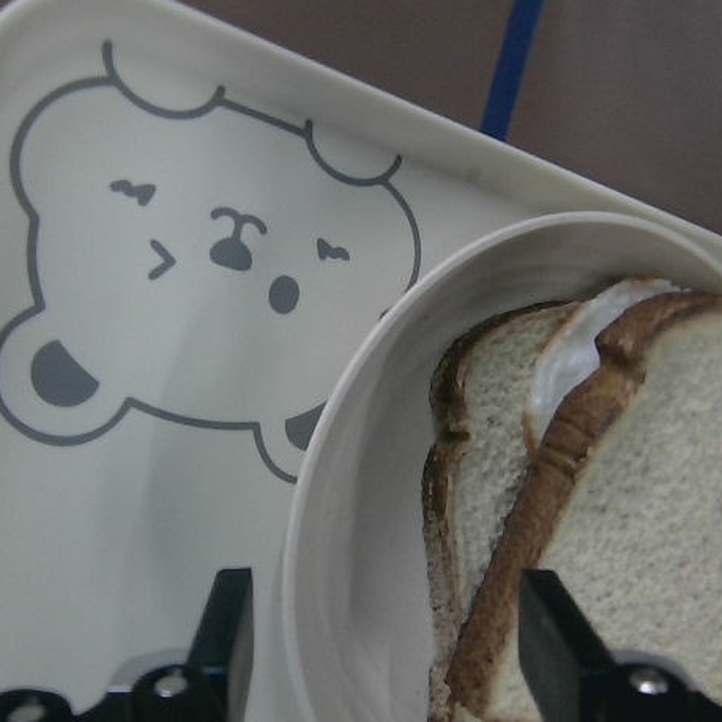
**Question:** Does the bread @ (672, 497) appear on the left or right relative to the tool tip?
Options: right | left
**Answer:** right

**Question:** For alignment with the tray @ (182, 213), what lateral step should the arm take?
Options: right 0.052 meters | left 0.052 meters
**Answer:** left 0.052 meters

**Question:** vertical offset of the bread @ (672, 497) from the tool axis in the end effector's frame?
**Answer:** up 0.007 meters

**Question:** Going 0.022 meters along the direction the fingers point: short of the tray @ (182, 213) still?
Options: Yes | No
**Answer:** Yes

